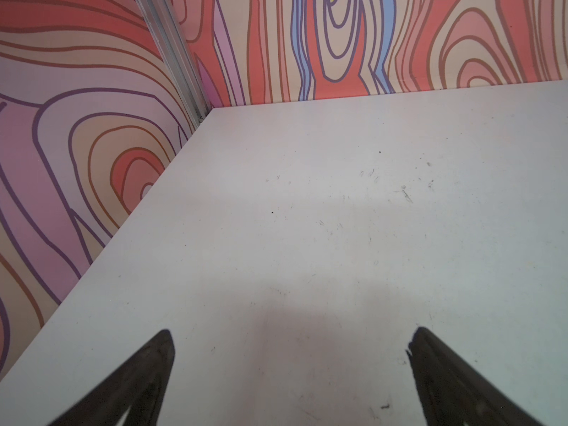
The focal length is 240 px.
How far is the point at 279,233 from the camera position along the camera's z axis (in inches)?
9.04

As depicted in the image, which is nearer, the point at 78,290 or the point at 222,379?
the point at 222,379

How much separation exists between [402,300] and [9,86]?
0.396 meters

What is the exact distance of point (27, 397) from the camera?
0.180 metres

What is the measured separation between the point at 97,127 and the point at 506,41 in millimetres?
565

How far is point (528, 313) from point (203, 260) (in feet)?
0.802

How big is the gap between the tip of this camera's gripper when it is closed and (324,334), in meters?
0.080

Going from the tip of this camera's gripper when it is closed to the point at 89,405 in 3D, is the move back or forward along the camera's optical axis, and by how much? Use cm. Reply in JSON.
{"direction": "back", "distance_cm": 3.3}

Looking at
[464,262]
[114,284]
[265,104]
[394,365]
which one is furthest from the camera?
[265,104]

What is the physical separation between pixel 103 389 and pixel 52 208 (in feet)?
0.976

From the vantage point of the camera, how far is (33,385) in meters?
0.185

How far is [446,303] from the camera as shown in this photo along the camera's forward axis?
0.162m

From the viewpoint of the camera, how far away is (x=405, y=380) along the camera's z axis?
0.459 feet

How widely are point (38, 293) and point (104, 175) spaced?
0.468ft

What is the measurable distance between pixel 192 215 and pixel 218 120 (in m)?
0.208

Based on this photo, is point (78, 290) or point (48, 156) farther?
point (48, 156)

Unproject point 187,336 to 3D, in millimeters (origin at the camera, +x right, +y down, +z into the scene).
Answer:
(-73, 87, 184)

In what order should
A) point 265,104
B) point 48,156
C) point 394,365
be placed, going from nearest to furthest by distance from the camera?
point 394,365 → point 48,156 → point 265,104

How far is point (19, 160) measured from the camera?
24.6cm

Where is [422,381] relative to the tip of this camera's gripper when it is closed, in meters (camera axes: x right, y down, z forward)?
(0.049, 0.008, -0.008)

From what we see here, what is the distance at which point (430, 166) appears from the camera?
0.810 feet

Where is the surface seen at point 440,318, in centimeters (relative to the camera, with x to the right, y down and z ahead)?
(10.4, 6.6, 15.6)

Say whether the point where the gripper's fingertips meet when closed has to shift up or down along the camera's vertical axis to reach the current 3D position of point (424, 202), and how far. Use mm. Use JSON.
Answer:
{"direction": "up", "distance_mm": 58}

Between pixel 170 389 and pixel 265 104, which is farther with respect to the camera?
pixel 265 104

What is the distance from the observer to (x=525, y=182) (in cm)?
21.1

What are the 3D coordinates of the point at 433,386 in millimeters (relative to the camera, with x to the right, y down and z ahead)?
(51, 55, 81)

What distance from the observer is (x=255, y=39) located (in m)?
0.391
